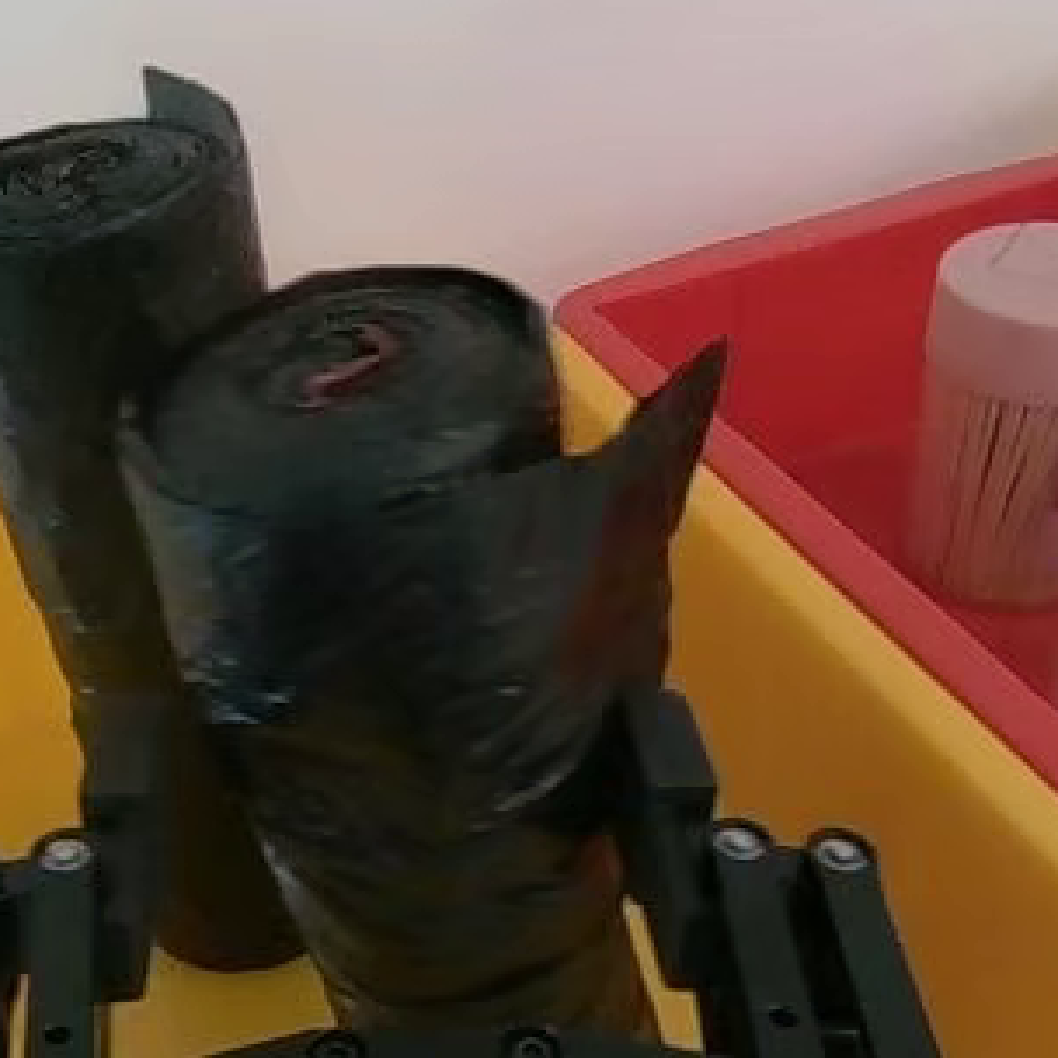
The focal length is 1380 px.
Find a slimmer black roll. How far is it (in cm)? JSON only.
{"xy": [415, 596], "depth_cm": 13.4}
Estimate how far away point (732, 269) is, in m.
0.362
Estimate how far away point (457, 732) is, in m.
0.148
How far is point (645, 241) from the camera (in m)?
0.421
